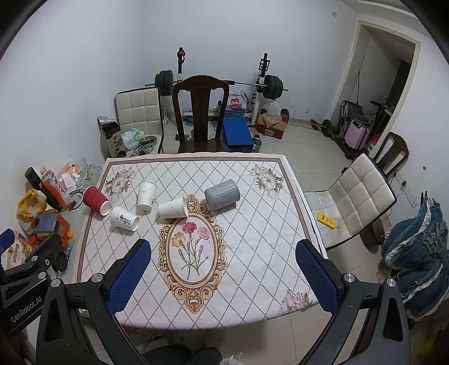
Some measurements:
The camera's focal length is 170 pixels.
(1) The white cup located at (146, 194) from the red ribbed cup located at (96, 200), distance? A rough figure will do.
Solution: It's about 207 millimeters.
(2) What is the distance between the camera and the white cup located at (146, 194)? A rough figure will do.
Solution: Estimated at 569 millimeters.
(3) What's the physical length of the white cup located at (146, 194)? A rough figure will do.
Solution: It's about 111 millimeters long.
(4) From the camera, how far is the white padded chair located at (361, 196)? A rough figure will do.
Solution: 840 millimeters.
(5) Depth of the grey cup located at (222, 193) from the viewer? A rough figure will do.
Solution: Approximately 578 millimeters.
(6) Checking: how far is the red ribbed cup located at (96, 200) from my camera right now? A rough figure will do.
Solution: Around 514 millimeters.
